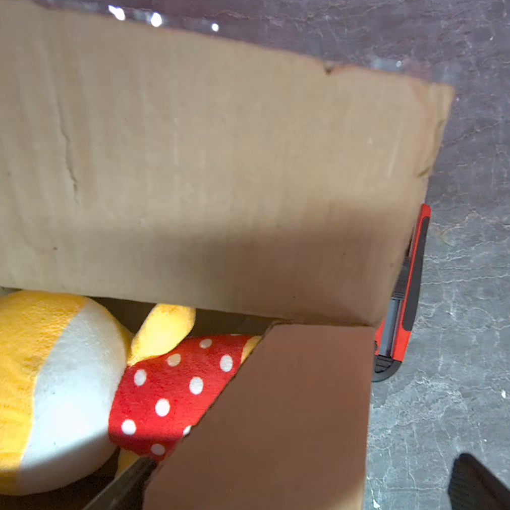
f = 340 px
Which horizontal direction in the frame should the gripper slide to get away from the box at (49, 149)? Right.
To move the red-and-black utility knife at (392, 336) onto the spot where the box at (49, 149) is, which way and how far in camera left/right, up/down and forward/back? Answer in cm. Left 13.3 cm, up 7.0 cm and back 18.7 cm.
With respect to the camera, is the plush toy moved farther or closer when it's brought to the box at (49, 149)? Closer.
